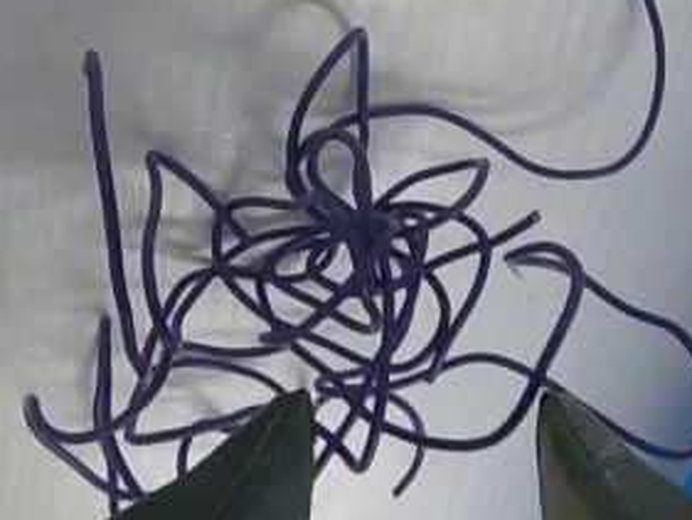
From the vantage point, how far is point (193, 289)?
0.192 meters

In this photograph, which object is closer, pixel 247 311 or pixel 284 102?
pixel 284 102

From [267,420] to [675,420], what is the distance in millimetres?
167

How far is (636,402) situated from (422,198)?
0.316 ft

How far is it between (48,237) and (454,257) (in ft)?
0.268

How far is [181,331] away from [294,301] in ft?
0.077

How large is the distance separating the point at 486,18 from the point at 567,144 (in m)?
0.035

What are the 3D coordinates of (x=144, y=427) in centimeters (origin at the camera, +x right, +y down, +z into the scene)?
(-4.2, 3.5, 20.6)

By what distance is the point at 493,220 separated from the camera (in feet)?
0.676

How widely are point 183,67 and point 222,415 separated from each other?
0.078 metres

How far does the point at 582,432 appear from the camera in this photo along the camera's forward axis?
0.120m

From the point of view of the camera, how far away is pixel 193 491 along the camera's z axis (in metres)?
0.103

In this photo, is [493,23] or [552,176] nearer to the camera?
[493,23]

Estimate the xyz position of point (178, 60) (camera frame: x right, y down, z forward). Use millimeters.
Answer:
(-28, -34, 169)

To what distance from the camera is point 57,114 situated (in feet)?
0.549

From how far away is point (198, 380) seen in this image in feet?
0.670

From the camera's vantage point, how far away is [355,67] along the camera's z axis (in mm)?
179

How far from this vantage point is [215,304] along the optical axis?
0.643ft

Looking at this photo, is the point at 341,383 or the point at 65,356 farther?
the point at 341,383

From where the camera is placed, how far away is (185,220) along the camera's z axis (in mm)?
185

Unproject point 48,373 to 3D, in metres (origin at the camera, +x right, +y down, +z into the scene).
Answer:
(-0.058, 0.022, 0.192)
